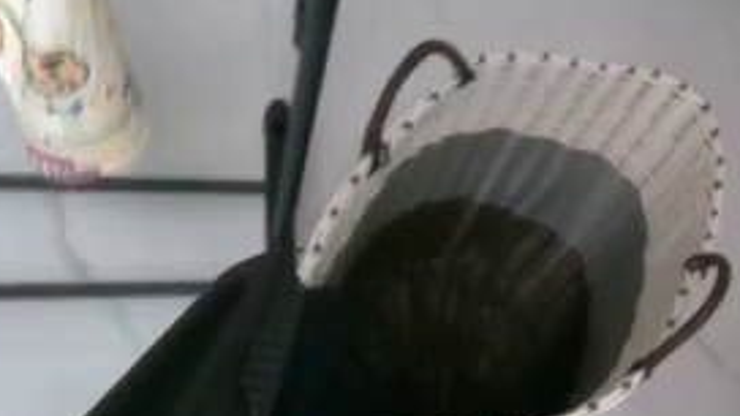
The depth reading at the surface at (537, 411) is 109.5 cm.
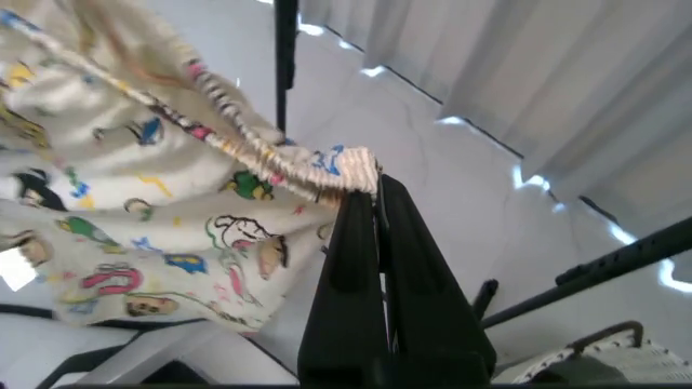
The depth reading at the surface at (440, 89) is 144.1 cm.
